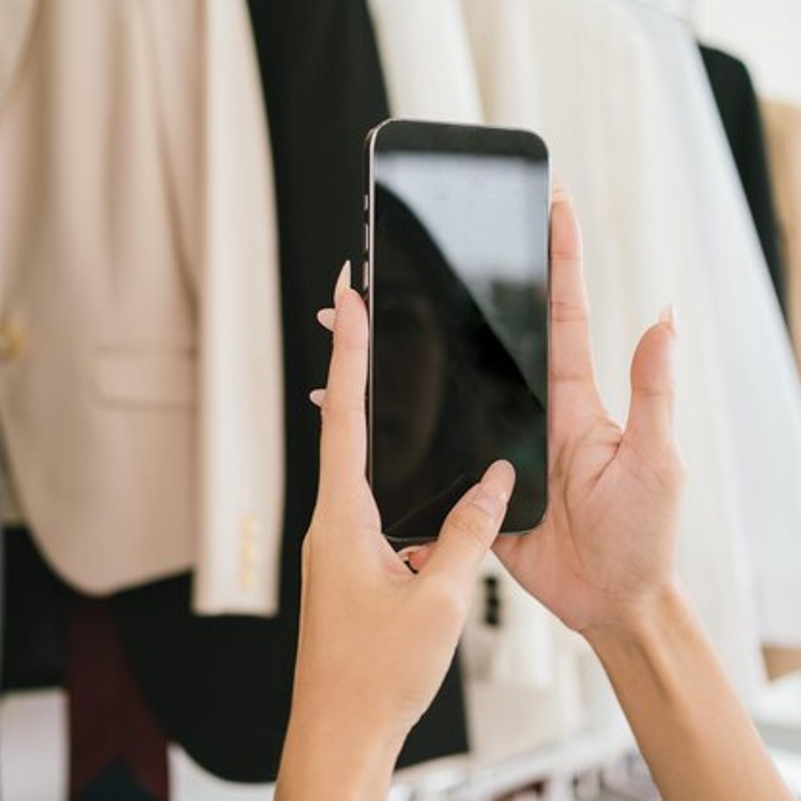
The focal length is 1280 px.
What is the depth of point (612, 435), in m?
0.512
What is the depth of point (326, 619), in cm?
44.8
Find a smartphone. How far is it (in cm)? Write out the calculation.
Position in the image: (457, 319)
Edges: (434, 537), (457, 127)
Size in pixels = √((457 − 434)² + (537 − 127)²) = 411 px
Real size ≈ 15.1 cm
Distance = focal length × real size ÷ size in pixels = 1280 × 15.1 ÷ 411 = 47.0 cm
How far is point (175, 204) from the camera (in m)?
0.940
